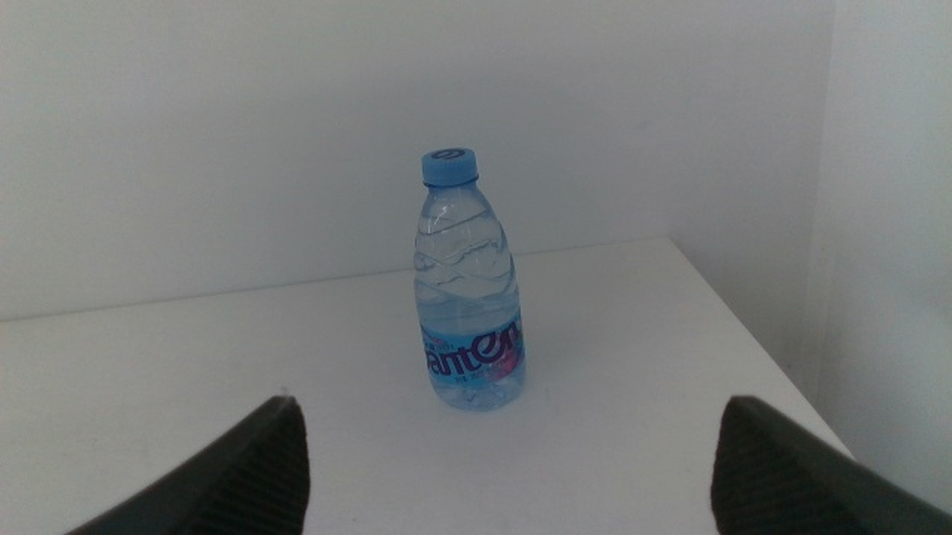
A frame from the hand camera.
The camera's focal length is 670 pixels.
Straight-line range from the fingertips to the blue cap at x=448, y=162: 11 inches.
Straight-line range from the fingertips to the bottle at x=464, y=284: 11 inches.
